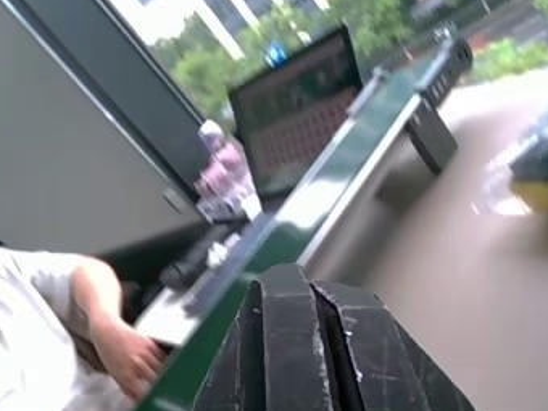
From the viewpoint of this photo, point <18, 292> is 116 centimeters away.
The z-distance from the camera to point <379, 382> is 7 centimeters.
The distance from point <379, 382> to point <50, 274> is 124 centimeters.
